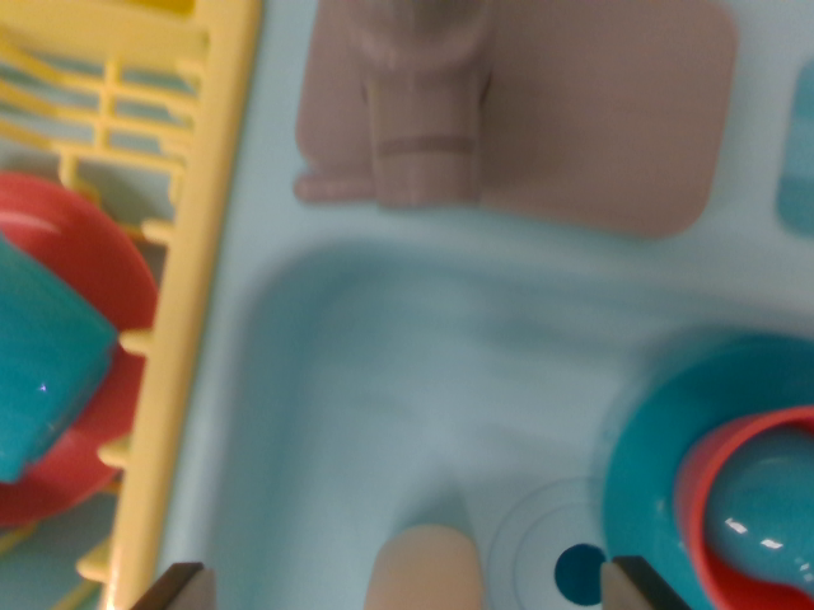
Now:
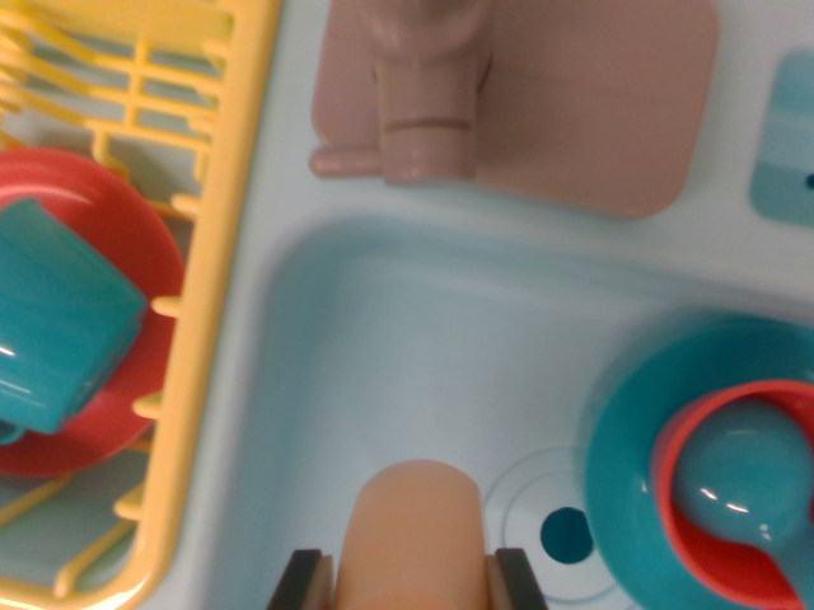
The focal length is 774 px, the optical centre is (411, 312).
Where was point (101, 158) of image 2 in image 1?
[68, 182]
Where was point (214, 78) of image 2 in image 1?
[188, 97]
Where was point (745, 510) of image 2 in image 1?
[780, 545]
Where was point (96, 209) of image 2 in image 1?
[62, 236]
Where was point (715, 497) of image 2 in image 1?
[746, 532]
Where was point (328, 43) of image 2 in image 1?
[311, 55]
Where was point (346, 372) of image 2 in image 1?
[341, 405]
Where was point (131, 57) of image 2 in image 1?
[101, 78]
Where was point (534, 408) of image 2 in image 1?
[544, 438]
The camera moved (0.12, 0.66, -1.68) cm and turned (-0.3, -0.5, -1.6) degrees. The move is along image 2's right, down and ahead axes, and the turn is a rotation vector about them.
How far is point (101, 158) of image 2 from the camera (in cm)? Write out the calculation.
Match in image 1: (68, 182)
Lens distortion: small
Without the rotation = (68, 182) rotated by (0.3, 0.5, 1.6) degrees = (80, 169)
Shift in x = 80 - 101 = -21 px
Pixels from centre = 80 - 411 = -331 px
Depth = (focal length × move right - pixels from centre × move ahead) / shift = (774 × 0.12 - (-331) × (-1.68)) / (-21) = (92.88 - 556.08) / (-21) = -463.2 / (-21) = 22.1 cm
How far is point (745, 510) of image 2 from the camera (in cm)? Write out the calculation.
Match in image 1: (780, 545)
Lens distortion: small
Without the rotation = (780, 545) rotated by (0.3, 0.5, 1.6) degrees = (781, 552)
Shift in y = 552 - 510 = 42 px
Pixels from centre = 552 - 312 = 240 px
Depth = (focal length × move down - pixels from centre × move ahead) / shift = (774 × 0.66 - 240 × (-1.68)) / 42 = (510.84 - (-403.2)) / 42 = 914.04 / 42 = 21.8 cm
